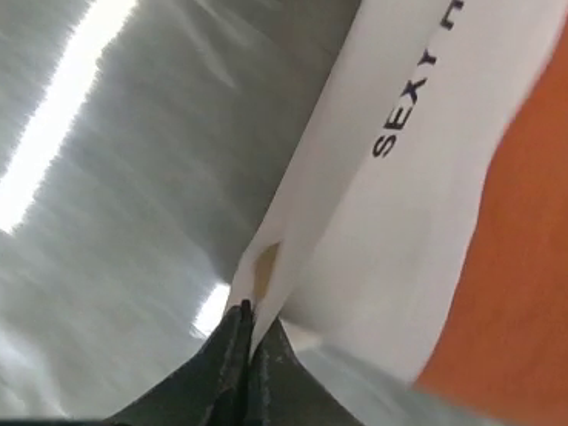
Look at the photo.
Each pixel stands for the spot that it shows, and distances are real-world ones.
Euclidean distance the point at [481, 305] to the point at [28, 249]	0.13 m
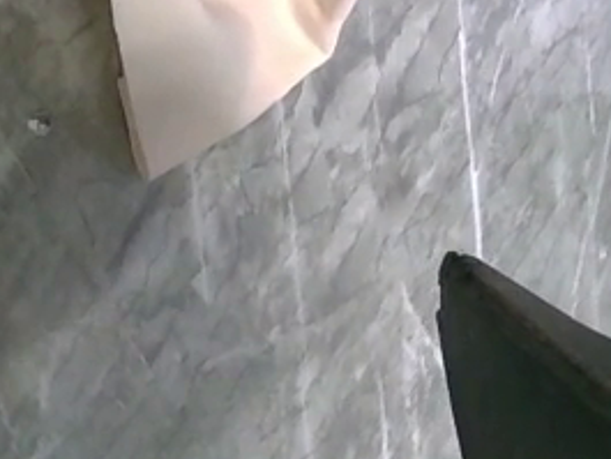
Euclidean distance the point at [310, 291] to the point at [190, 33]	0.10 m
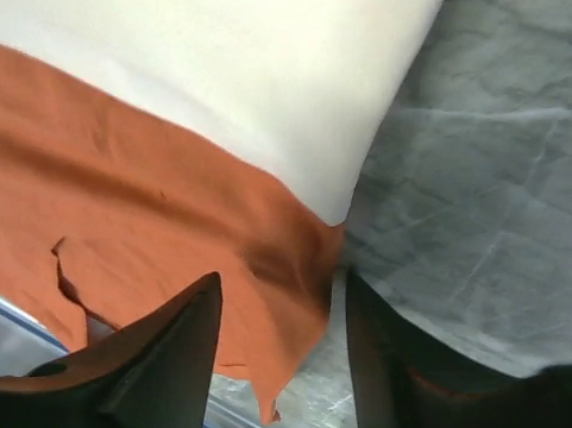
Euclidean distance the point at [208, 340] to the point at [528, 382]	0.10 m
